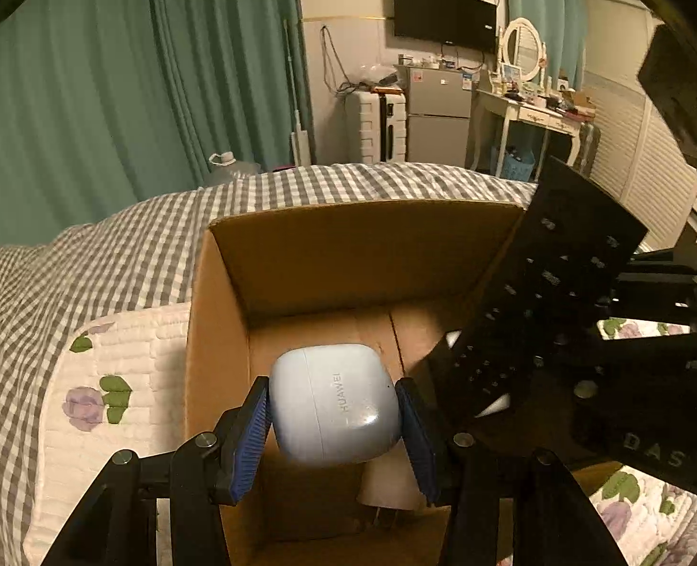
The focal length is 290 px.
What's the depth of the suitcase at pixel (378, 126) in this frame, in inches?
The suitcase at pixel (378, 126) sits about 57.6 in away.
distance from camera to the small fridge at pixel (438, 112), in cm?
About 145.5 cm.
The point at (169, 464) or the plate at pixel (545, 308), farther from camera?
The plate at pixel (545, 308) is the farther one.
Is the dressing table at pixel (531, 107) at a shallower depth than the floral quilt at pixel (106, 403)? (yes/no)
No.
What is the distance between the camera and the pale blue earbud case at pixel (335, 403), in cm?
The camera is 9.3 cm from the pale blue earbud case at pixel (335, 403).
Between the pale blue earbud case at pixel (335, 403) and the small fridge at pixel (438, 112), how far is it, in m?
roughly 1.798 m
